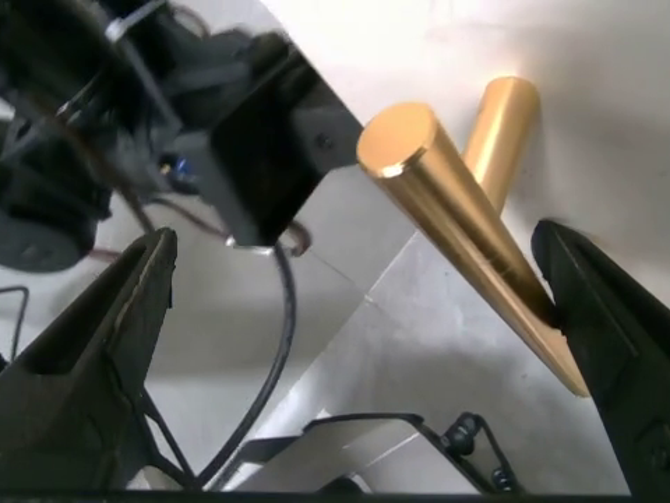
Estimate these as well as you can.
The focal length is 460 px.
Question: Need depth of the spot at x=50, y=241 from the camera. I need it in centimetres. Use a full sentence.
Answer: The spot at x=50, y=241 has a depth from the camera of 23.2 cm.

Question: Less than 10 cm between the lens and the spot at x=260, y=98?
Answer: No.

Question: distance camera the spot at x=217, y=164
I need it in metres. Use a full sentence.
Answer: The depth of the spot at x=217, y=164 is 0.157 m.

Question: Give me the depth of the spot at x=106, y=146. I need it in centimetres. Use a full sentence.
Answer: In camera coordinates, the spot at x=106, y=146 has a depth of 21.8 cm.

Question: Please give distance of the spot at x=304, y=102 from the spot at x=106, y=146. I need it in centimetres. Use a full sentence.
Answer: Taking depth into account, the spot at x=304, y=102 and the spot at x=106, y=146 are 11.0 cm apart.

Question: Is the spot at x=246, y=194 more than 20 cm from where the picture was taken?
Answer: No.

